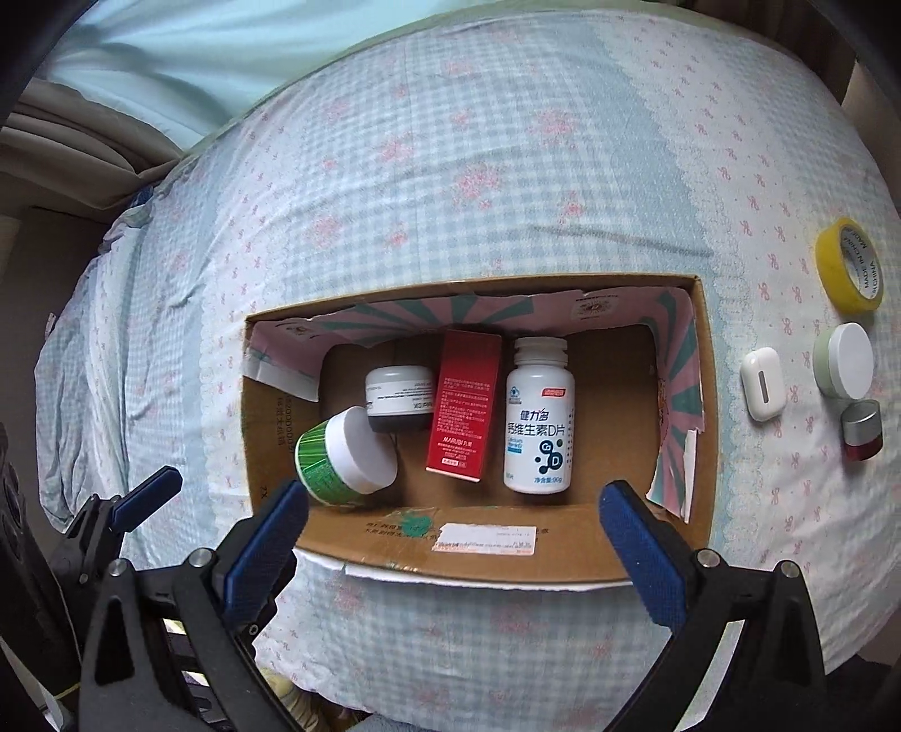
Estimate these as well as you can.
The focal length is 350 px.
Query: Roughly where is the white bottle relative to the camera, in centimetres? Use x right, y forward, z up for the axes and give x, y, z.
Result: (5.7, 21.7, -2.1)
